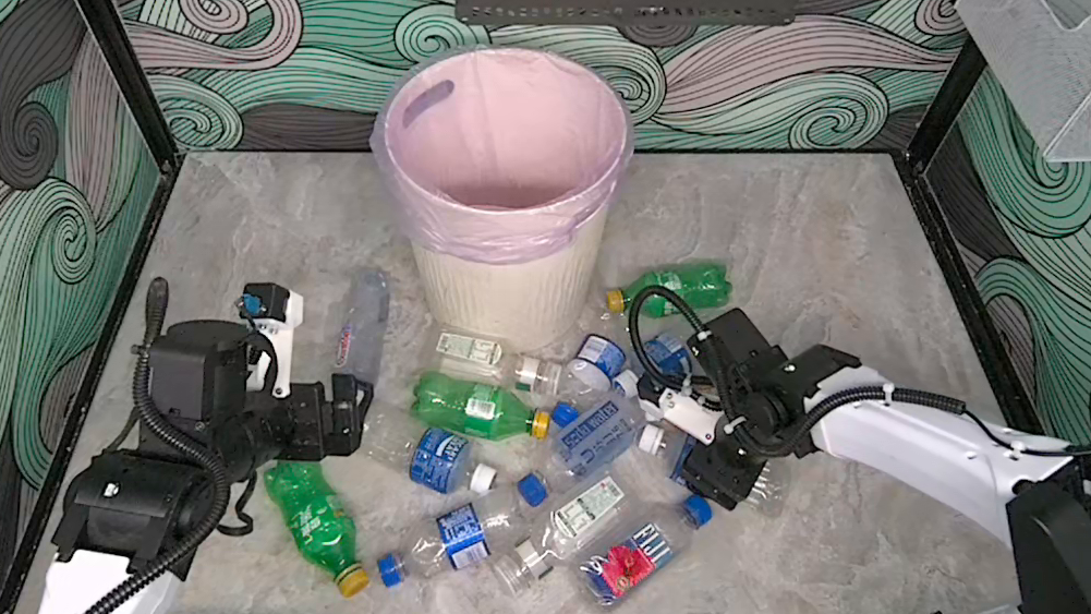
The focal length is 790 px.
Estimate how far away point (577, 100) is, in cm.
93.6
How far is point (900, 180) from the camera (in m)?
1.21
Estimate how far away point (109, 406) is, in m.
0.97
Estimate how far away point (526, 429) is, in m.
0.91
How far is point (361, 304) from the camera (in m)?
1.02
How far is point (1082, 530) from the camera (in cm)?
43.7
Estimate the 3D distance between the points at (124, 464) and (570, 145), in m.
0.62
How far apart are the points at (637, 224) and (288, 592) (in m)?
0.65
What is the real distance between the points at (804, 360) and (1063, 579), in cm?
25.0
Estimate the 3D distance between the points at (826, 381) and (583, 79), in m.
0.44
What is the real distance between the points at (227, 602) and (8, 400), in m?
0.34
